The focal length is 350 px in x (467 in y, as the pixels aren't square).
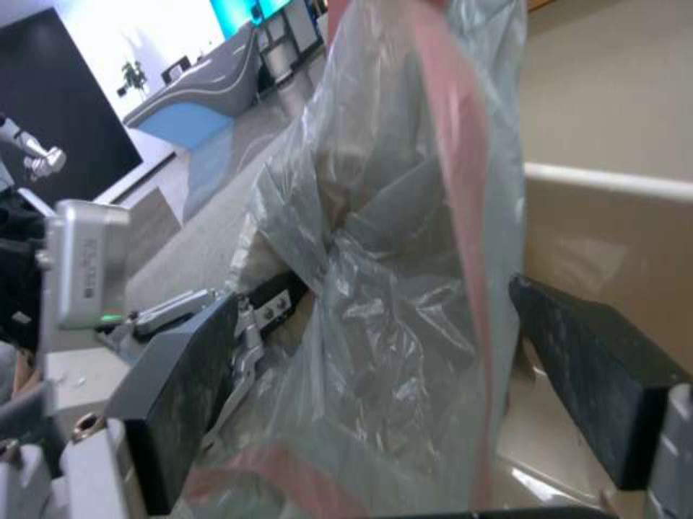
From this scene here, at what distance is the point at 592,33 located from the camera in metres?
0.286

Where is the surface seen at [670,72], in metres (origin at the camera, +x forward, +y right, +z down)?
(0.274, 0.254, -0.111)

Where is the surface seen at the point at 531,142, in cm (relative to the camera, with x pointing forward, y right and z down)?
(35.7, 18.8, -9.0)

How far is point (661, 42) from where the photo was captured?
268 millimetres

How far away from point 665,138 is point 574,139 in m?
0.066

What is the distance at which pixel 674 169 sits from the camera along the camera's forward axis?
305mm

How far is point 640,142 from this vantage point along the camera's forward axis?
12.12 inches

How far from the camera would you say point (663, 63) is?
0.274 metres

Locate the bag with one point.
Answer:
(390, 288)

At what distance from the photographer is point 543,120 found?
34.0cm

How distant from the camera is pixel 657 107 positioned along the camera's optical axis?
28.9cm

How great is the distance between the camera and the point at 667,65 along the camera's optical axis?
10.74 inches
